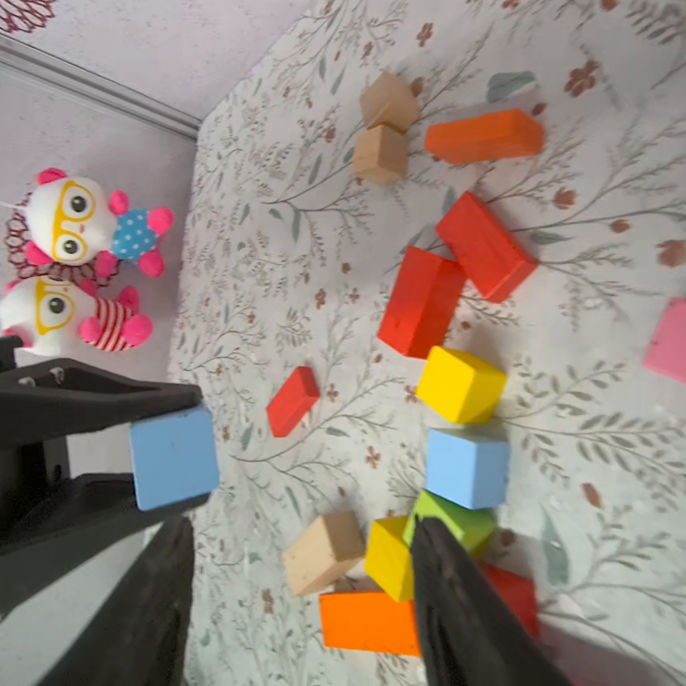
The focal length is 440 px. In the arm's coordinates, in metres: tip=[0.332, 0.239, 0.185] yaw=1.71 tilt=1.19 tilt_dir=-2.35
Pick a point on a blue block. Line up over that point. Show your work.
Blue block: pixel (173, 460)
Spot straight below the gripper: (650, 514)
Error right in the picture ≈ -0.075 m
Error up in the picture ≈ 0.017 m
Picture right, in the arm's axes = (cos(yaw), sin(yaw)) = (cos(1.71), sin(1.71)) = (-0.139, 0.990)
Picture up, in the arm's axes = (-sin(yaw), cos(yaw)) = (-0.990, -0.139)
Move = error right × picture right + error up × picture up = -0.075 × (-0.139, 0.990) + 0.017 × (-0.990, -0.139) = (-0.006, -0.077) m
New position = tip + move = (0.332, 0.239) + (-0.006, -0.077) = (0.326, 0.162) m
Length of the move = √((-0.006)² + (-0.077)²) = 0.077 m
Lined up before moving (within 0.02 m)? 0.077 ≥ 0.02, so no
